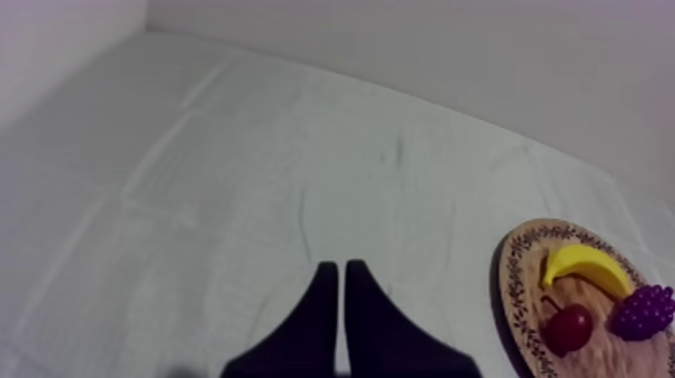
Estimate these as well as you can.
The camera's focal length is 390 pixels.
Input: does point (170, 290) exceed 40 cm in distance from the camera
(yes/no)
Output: No
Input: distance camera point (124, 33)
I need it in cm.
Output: About 58.3 cm
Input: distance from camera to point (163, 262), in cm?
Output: About 31.2 cm
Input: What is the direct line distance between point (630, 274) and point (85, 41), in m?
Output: About 0.900 m
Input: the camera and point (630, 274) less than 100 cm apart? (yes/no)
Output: Yes
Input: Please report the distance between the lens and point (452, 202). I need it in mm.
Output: About 468 mm
